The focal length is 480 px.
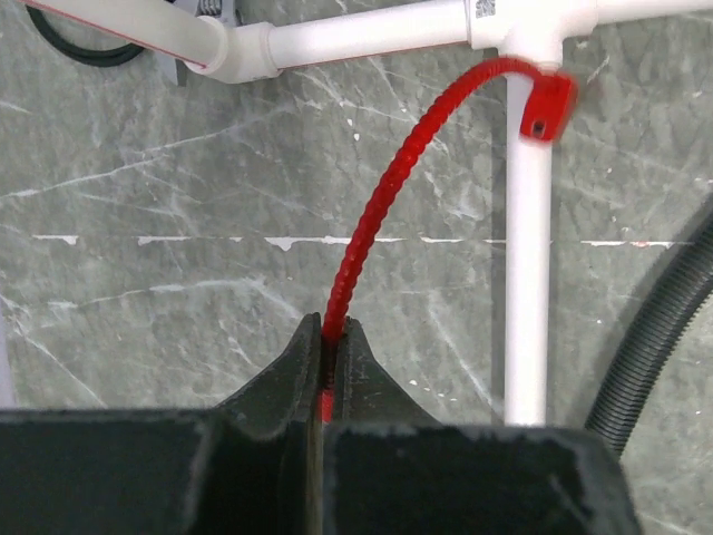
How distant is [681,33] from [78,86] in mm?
416

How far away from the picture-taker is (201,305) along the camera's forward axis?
14.87 inches

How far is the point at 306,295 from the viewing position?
352 mm

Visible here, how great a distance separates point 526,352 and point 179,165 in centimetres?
27.9

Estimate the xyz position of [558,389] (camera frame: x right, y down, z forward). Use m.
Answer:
(0.132, 0.080, 0.313)

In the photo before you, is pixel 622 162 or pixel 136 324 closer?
pixel 622 162

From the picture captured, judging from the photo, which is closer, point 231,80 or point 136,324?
point 231,80

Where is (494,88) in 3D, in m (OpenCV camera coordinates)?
(0.085, -0.110, 0.295)

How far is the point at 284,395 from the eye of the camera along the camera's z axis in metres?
0.086

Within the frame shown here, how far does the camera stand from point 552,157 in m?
0.275

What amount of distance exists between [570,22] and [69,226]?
1.300 ft

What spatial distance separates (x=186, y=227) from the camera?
0.371m

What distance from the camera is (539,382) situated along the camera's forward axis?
291mm

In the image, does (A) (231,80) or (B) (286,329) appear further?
(B) (286,329)

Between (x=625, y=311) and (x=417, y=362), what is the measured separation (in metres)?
0.136

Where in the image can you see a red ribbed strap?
[387, 190]

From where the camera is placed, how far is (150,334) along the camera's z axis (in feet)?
1.298

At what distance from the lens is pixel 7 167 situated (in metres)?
0.410
